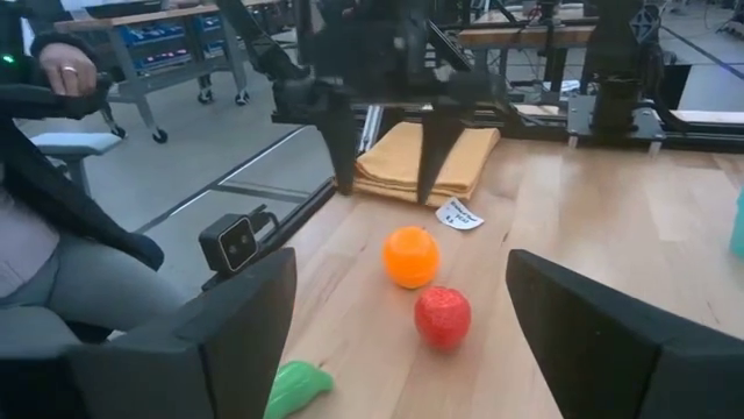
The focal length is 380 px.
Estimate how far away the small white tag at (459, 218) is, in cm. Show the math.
Physical size ≈ 4.5 cm
Endpoints: (442, 205), (472, 229)
Apparent size = √((472 − 442)² + (229 − 205)²) = 38 px
Distance from the camera = focal length × physical size / apparent size = 380 × 4.5 / 38 = 45.0 cm
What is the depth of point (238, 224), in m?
0.375
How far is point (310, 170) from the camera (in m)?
2.737
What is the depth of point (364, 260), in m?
0.393
